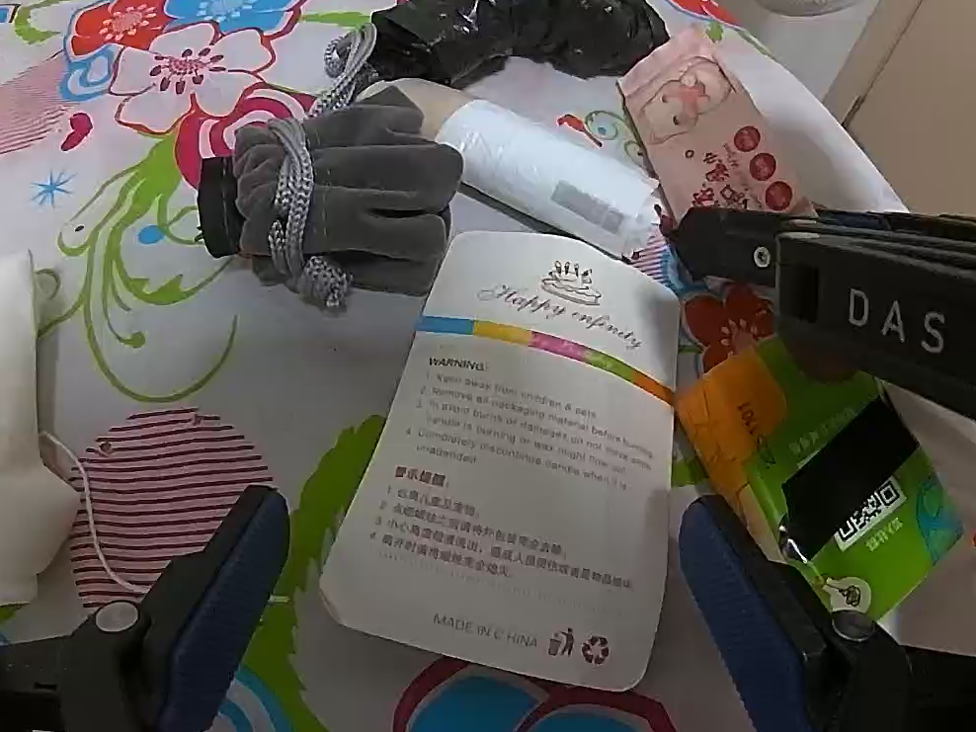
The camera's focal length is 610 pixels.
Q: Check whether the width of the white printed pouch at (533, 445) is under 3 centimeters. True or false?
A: false
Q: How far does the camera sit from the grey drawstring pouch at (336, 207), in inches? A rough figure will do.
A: The camera is 5 inches from the grey drawstring pouch at (336, 207).
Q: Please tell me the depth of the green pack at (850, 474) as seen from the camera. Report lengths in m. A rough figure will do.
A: 0.12 meters.
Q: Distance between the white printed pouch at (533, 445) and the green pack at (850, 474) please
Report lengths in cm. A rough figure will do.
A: I get 8 centimeters.
